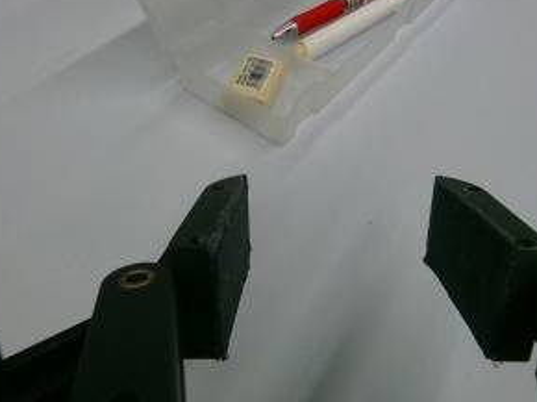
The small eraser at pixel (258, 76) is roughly 23 millimeters across.
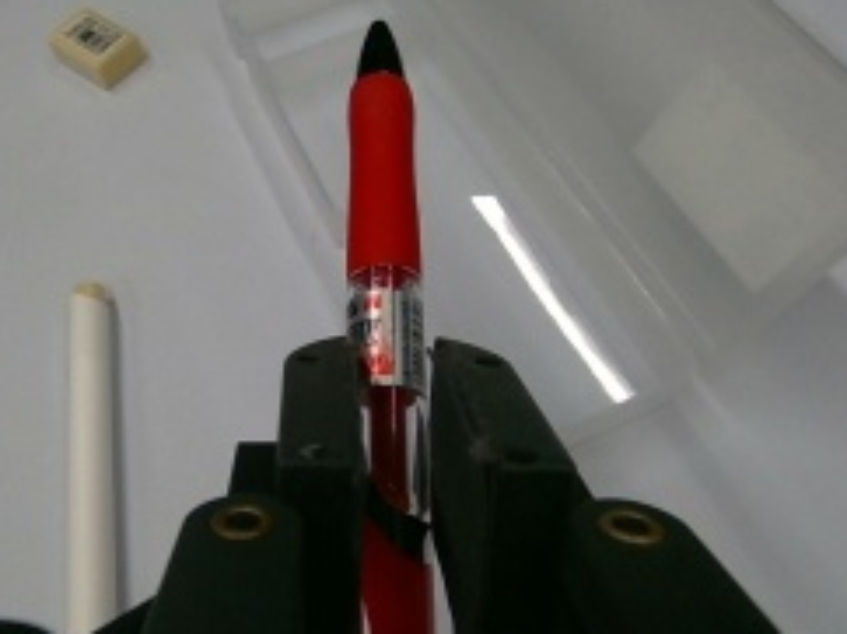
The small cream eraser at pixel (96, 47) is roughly 33 millimeters across.
